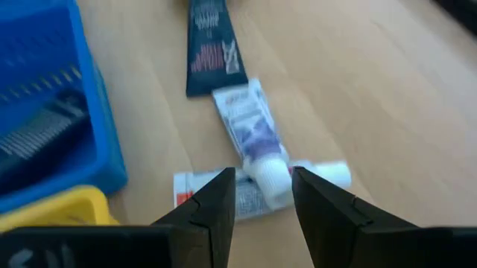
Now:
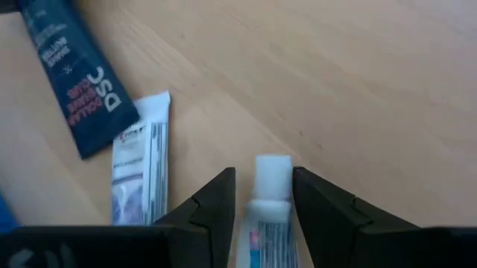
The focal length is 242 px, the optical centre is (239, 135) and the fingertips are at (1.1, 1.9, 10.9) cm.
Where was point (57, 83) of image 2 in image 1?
[193, 39]
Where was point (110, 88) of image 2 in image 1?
[235, 59]
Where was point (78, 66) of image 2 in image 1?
[217, 37]
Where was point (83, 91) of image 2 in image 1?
[212, 51]
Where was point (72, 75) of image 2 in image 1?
[210, 40]
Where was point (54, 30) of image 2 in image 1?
[212, 9]
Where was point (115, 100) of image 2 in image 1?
[235, 68]
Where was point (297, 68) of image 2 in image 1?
[358, 100]
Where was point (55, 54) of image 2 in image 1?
[206, 23]
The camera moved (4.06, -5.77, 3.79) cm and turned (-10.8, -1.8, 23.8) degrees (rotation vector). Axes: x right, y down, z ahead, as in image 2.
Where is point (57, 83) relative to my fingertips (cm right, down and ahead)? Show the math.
Match in image 1: (193, 39)
Lens distortion: small
With the camera's turn undone = (193, 39) rotated by (10.8, 1.8, -23.8) degrees = (150, 12)
Parallax in x = 150 - 57 = 93 px
Pixels from centre = 150 - 239 = -89 px
Depth = (focal length * move right - pixels from centre * move ahead) / parallax = (242 * 4.06 - (-89) * 3.79) / 93 = (982.52 - (-337.31)) / 93 = 1319.83 / 93 = 14.2 cm
Right of the camera: about -10.9 cm
Down from the camera: about -3.1 cm
Offset = (right, down, depth) - fingertips = (-10.9, -3.1, 14.2) - (1.1, 1.9, 10.9) = (-12.0, -5.0, 3.3) cm
Between the fingers? no
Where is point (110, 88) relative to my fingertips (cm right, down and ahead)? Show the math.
Match in image 1: (235, 59)
Lens distortion: small
With the camera's turn undone = (235, 59) rotated by (10.8, 1.8, -23.8) degrees = (200, 14)
Parallax in x = 200 - 110 = 90 px
Pixels from centre = 200 - 239 = -39 px
Depth = (focal length * move right - pixels from centre * move ahead) / parallax = (242 * 4.06 - (-39) * 3.79) / 90 = (982.52 - (-147.81)) / 90 = 1130.33 / 90 = 12.6 cm
Right of the camera = (x - centre x) * depth / focal length = (110 - 239) * 12.6 / 242 = -6.7 cm
Down from the camera = (y - centre y) * depth / focal length = (88 - 135) * 12.6 / 242 = -2.4 cm
Offset = (right, down, depth) - fingertips = (-6.7, -2.4, 12.6) - (1.1, 1.9, 10.9) = (-7.8, -4.3, 1.7) cm
Between the fingers? no
